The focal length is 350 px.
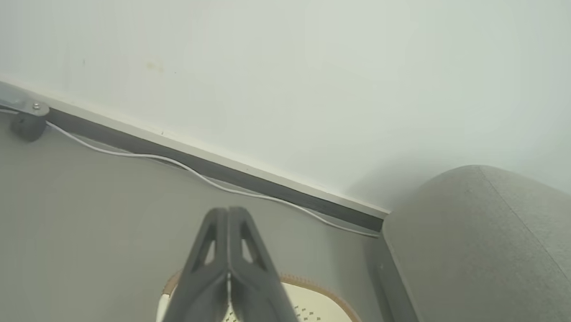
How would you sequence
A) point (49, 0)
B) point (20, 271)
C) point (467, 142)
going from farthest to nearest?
point (467, 142) → point (49, 0) → point (20, 271)

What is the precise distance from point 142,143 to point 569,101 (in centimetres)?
89.2

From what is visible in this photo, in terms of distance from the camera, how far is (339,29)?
25.65 inches

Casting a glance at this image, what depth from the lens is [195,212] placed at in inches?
27.93

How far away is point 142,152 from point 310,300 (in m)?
0.487

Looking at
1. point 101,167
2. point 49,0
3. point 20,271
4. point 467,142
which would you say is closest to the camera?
point 20,271

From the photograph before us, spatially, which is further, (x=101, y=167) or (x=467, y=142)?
(x=467, y=142)

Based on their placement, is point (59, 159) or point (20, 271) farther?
point (59, 159)

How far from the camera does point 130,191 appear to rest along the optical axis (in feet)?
2.189

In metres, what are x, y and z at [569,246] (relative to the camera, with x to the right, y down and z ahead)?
(0.400, 0.121, 0.528)

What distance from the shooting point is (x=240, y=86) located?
2.300 feet

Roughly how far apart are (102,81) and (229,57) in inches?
10.18

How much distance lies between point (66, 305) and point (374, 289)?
0.629 m

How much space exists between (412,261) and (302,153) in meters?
0.319

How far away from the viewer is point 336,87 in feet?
2.372

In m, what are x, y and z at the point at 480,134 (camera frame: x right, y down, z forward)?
(0.421, -0.056, 0.825)

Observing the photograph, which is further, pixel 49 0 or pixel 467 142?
pixel 467 142

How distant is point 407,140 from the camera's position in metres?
0.819

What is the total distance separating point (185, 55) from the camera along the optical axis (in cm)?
65.1

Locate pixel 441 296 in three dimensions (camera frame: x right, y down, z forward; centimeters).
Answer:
(25.7, 22.4, 59.8)

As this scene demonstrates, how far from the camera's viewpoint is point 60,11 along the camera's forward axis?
0.578m

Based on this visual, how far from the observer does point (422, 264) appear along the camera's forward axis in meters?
0.659

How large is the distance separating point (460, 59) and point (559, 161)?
409 millimetres
